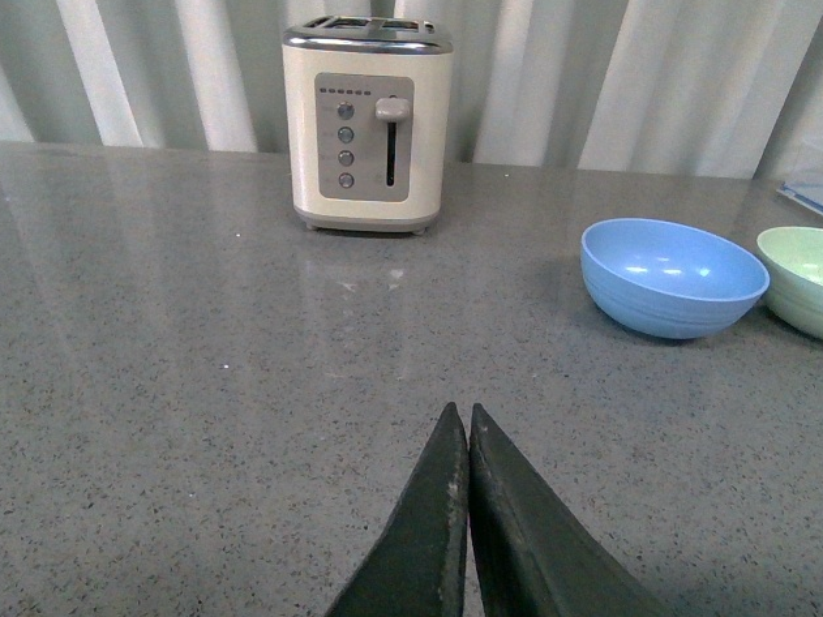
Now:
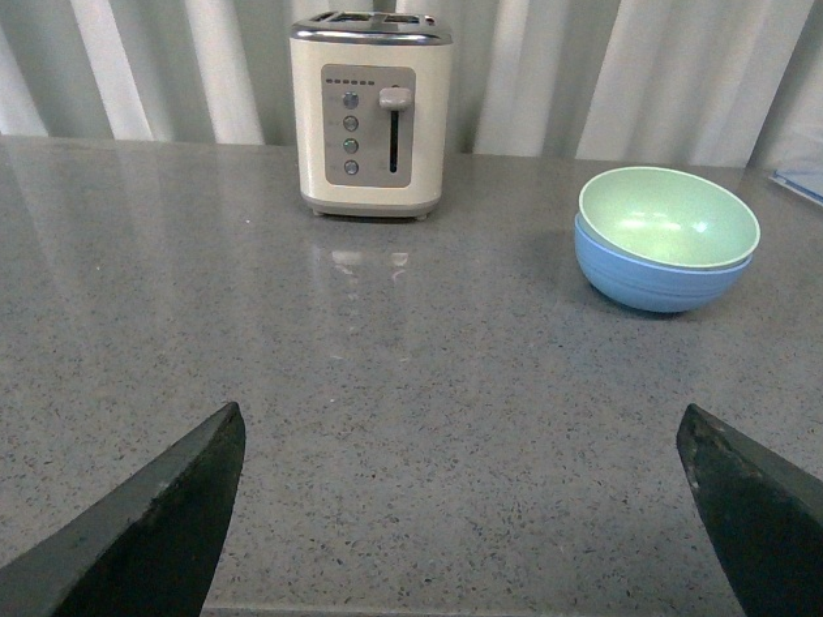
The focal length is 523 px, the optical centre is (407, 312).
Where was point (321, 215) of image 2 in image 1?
[315, 229]
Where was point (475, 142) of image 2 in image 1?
[475, 151]
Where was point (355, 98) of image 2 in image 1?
[350, 109]
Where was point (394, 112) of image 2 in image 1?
[391, 124]
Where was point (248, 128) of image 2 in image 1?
[241, 134]
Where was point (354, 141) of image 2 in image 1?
[349, 153]
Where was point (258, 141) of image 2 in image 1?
[251, 148]
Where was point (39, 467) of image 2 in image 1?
out of view
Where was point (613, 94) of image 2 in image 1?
[617, 103]
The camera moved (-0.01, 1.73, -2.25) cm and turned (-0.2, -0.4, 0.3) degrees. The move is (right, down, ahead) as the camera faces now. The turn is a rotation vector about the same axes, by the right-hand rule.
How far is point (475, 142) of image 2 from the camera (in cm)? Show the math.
In image 1: (475, 151)
Lens distortion: small
With the camera's turn undone = (475, 151) rotated by (0.2, 0.4, -0.3) degrees = (478, 148)
Disparity in y = 148 - 142 = 6 px, too small to triangulate
Depth ≈ 77.4 cm
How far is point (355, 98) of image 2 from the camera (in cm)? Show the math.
In image 1: (350, 109)
Lens distortion: small
With the camera's turn undone = (350, 109) rotated by (0.2, 0.4, -0.3) degrees = (353, 107)
Disparity in y = 107 - 98 = 9 px, too small to triangulate
Depth ≈ 46.9 cm
